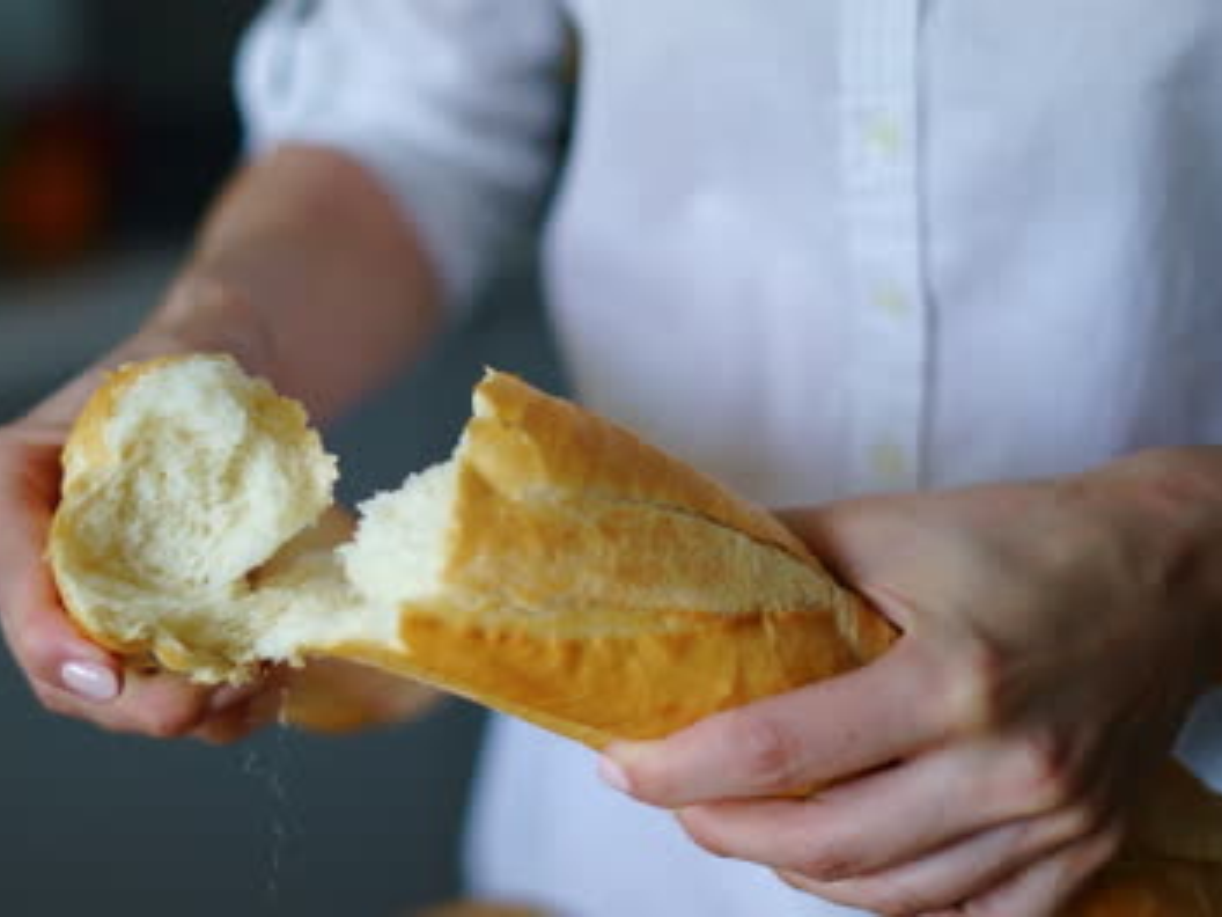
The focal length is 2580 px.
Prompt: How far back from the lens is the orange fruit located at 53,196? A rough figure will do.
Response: 1279 millimeters

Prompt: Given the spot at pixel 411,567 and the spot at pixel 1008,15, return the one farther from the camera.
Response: the spot at pixel 1008,15

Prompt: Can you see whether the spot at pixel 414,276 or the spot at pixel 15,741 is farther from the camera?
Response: the spot at pixel 15,741

